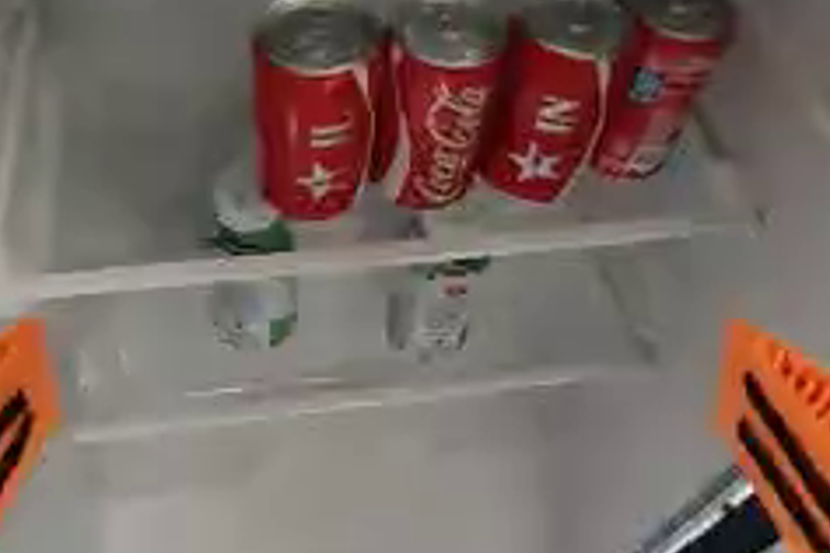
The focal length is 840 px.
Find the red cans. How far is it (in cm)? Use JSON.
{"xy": [443, 99], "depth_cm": 36.8}
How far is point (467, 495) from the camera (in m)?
0.70
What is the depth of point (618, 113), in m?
0.42
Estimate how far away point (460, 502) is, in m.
0.70
